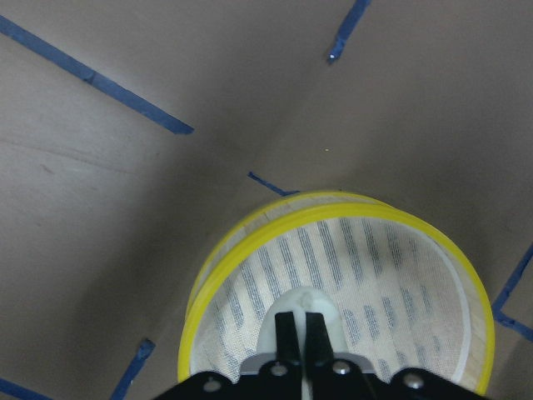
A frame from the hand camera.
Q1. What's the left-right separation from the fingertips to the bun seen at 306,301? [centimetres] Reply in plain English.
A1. Best guess: 0.4 cm right.

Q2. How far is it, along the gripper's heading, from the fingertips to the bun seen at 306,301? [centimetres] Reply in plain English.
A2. It's 0.9 cm.

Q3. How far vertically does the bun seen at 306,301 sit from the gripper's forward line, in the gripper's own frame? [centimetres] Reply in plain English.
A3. Roughly 1.3 cm up.

